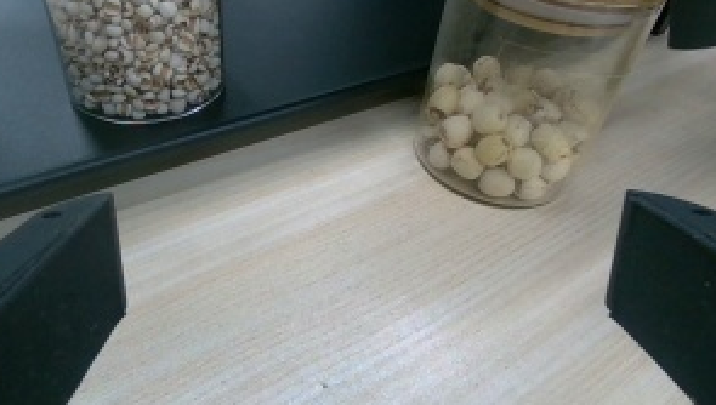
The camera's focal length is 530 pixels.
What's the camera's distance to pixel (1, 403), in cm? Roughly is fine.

Roughly 6 centimetres from the viewpoint.

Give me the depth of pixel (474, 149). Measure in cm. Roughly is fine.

Roughly 21 centimetres.

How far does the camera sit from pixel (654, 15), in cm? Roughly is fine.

Somewhere near 17 centimetres.

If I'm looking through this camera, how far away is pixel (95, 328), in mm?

Depth: 83 millimetres.

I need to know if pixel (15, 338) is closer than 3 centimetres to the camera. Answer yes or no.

no

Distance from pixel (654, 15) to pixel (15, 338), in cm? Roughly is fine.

Just about 19 centimetres.

